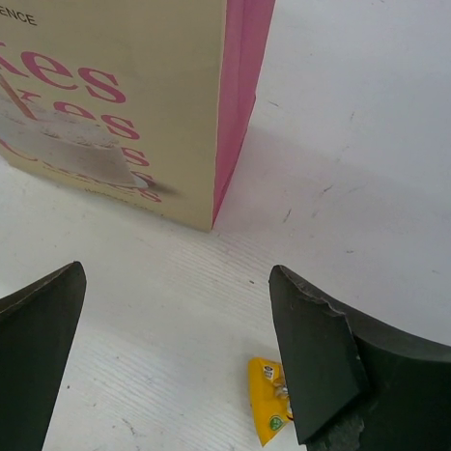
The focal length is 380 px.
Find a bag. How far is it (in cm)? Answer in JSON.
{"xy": [118, 96], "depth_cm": 16.0}
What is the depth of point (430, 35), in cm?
37.3
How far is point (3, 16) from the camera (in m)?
0.134
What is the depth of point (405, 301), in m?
0.327
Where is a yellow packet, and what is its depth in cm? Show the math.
Position in the image: (272, 413)
Edges: (260, 358), (276, 433)
Apparent span = √((276 − 260)² + (433 − 358)²) = 77 px
Real span ≈ 5.8 cm
Depth = focal length × real span ÷ apparent span = 380 × 5.8 ÷ 77 = 28.6 cm
